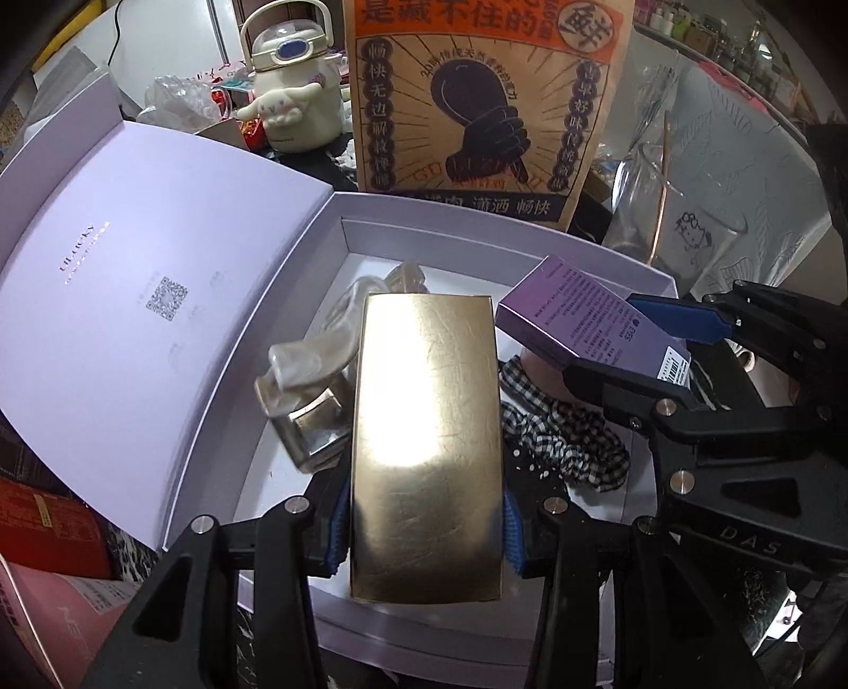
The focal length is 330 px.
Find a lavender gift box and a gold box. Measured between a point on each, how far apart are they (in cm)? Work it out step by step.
Lavender gift box: pixel (557, 312), depth ≈ 12.9 cm
Gold box: pixel (428, 472), depth ≈ 8.8 cm
Difference across the image ≈ 7.6 cm
Depth difference = 12.9 - 8.8 = 4.1 cm
Distance = sqrt(difference across the image^2 + depth difference^2) = sqrt(7.6^2 + 4.1^2) = 8.6 cm
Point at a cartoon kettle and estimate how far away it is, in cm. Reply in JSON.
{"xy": [296, 104], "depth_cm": 22.6}
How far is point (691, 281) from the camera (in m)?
0.160
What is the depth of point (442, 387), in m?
0.100
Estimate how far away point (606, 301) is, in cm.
13.3
